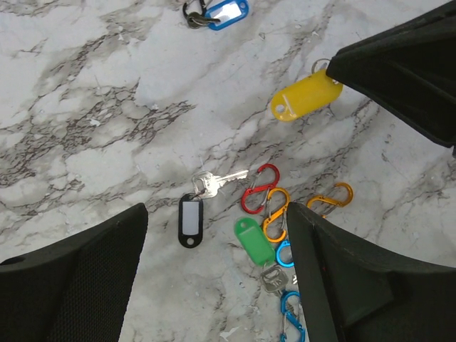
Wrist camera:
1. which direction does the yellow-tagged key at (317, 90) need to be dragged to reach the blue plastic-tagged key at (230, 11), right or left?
Left.
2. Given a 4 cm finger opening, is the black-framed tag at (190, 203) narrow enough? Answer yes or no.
Yes.
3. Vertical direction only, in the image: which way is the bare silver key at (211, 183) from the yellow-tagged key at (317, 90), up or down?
Down.
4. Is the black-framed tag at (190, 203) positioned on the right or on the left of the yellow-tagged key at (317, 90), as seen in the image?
Left.
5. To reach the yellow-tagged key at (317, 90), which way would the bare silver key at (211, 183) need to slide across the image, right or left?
Right.
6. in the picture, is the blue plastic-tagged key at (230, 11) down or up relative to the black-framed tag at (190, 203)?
Up.
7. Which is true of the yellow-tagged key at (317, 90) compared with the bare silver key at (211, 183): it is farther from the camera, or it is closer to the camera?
Closer.
